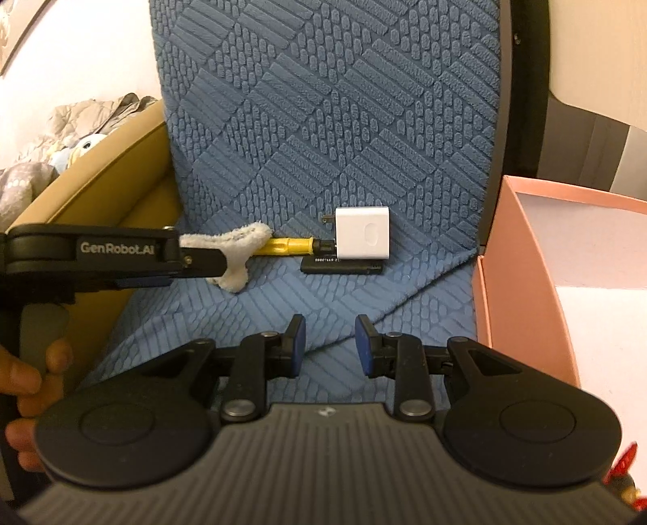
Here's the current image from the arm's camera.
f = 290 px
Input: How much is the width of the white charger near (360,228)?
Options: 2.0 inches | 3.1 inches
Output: 2.0 inches
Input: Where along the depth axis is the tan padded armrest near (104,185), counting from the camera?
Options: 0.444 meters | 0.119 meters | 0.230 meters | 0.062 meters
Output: 0.230 meters
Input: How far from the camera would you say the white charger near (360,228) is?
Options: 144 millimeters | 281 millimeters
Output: 281 millimeters
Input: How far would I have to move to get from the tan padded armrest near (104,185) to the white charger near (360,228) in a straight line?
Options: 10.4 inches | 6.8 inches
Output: 10.4 inches
